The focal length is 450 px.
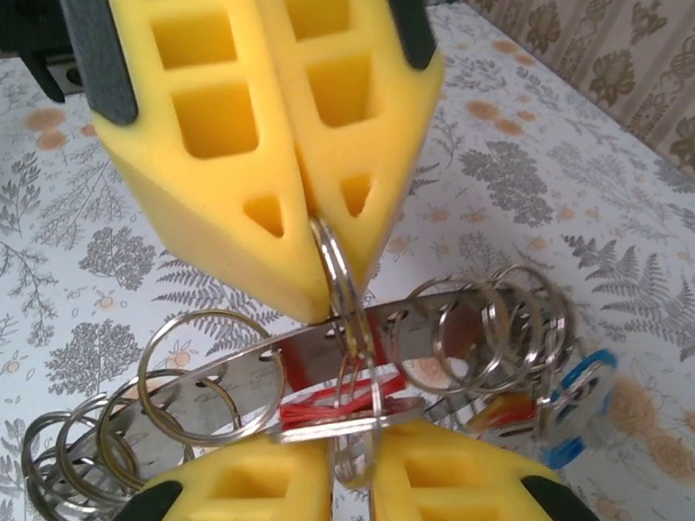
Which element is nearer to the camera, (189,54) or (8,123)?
(189,54)

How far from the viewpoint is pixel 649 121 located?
555 mm

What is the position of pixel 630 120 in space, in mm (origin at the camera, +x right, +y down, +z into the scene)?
(369, -182, 577)

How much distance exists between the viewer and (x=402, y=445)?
7.3cm

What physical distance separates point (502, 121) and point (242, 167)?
0.540 m

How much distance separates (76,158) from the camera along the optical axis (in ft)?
1.440

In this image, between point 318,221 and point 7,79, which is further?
point 7,79

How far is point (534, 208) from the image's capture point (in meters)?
0.448

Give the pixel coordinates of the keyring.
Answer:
[455,312]

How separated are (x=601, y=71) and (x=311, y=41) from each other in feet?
2.209

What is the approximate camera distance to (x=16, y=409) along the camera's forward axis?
11.39 inches

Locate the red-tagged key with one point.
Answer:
[366,397]

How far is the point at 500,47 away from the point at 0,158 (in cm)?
64.7

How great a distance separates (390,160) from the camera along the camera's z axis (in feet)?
0.210

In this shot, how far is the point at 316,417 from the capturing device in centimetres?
7.8

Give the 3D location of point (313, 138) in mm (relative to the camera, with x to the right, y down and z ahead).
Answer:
(-5, -17, 62)

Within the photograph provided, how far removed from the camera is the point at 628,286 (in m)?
0.396
